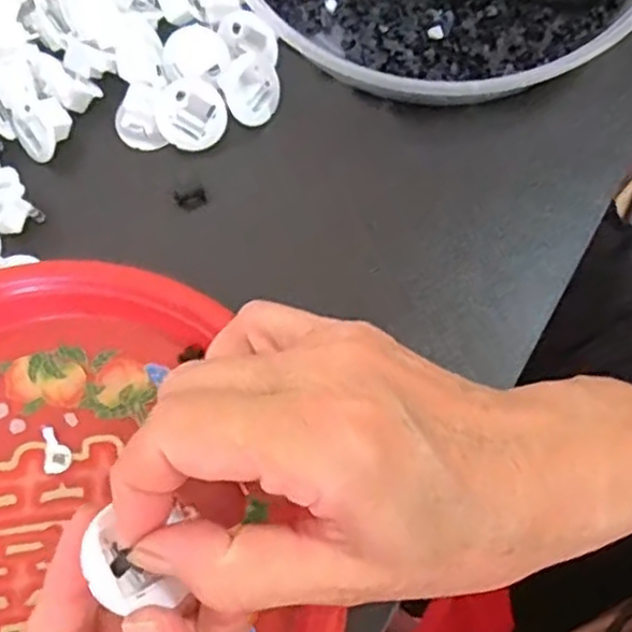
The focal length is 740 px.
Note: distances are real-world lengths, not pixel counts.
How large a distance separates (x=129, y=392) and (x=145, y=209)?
107 mm

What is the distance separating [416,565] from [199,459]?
0.06 meters

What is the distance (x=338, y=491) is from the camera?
17.1 centimetres

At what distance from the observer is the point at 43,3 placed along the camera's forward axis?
365 mm

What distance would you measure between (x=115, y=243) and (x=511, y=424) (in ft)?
0.84

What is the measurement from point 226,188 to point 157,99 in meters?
0.06

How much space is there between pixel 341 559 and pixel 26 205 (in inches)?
9.74

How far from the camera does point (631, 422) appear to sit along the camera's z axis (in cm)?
22.1

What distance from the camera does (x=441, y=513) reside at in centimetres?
18.1

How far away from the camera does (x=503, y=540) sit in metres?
0.19

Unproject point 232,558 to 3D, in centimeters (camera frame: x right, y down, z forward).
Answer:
(-2.1, 6.3, 19.2)

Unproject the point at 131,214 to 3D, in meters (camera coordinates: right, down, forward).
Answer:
(-0.097, -0.053, 0.392)

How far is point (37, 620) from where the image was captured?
219mm

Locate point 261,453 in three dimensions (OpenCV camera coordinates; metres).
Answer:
(-0.013, 0.032, 0.174)

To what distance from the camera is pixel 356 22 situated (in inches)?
14.94

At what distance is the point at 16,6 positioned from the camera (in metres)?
0.36

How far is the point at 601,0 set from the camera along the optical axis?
0.36m

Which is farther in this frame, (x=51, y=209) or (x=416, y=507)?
(x=51, y=209)

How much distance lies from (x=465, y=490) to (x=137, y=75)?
270 millimetres
